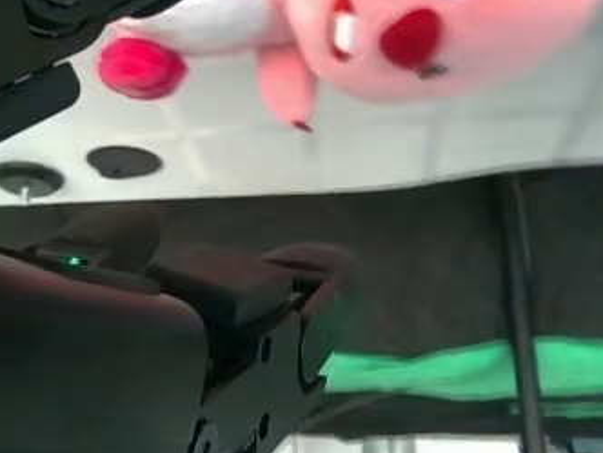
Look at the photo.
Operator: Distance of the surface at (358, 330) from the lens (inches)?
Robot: 36
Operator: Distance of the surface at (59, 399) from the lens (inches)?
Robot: 3
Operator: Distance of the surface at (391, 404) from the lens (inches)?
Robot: 37
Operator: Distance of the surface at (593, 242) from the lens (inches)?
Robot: 34
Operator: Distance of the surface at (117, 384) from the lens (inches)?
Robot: 3
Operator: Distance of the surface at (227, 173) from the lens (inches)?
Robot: 21
